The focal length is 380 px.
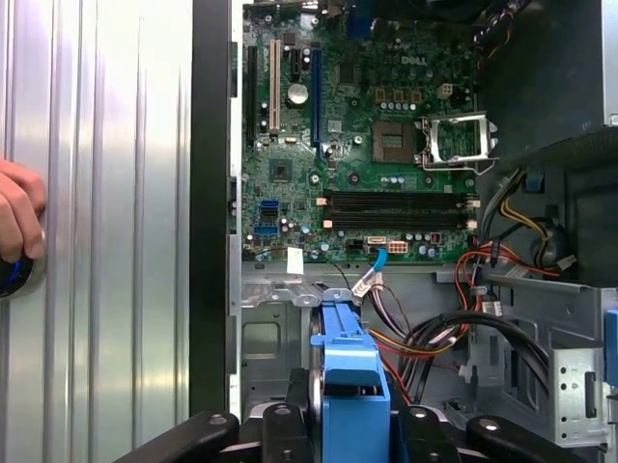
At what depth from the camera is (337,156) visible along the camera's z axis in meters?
0.373

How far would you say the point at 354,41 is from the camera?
37.9cm

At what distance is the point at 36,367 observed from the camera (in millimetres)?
353

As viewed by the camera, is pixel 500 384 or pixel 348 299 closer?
pixel 348 299

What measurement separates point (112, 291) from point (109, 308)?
1.6 centimetres

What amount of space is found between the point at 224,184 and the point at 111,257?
0.722ft

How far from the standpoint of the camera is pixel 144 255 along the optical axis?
0.368m

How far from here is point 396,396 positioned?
0.130m

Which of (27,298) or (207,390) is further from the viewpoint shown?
(27,298)

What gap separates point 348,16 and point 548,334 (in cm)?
33.0

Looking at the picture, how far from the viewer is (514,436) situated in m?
0.102

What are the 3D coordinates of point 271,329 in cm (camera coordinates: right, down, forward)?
(-3.6, 9.2, 37.7)

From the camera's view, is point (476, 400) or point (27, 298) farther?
point (476, 400)

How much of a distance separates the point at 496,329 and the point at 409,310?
0.081 metres

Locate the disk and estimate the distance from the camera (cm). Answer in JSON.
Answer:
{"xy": [352, 380], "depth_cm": 12.2}

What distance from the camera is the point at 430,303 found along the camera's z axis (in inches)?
15.35

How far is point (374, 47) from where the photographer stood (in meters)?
0.381

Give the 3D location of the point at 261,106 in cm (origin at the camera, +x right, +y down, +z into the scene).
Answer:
(-4.5, -12.3, 36.1)
